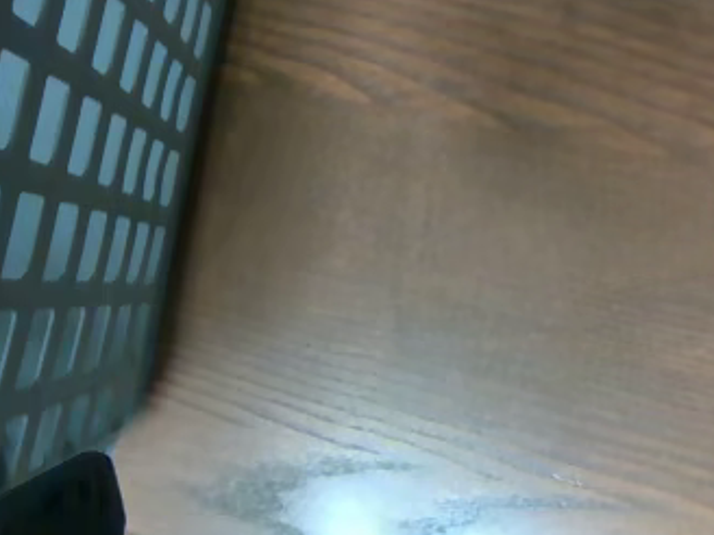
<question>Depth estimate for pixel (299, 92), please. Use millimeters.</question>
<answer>389 mm</answer>
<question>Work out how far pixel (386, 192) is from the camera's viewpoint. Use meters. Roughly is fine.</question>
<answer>0.38 m</answer>
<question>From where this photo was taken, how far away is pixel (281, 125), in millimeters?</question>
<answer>390 mm</answer>
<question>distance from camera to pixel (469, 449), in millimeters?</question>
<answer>365 mm</answer>
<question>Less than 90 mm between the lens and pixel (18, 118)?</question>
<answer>nope</answer>
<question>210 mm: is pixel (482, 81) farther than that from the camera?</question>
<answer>yep</answer>
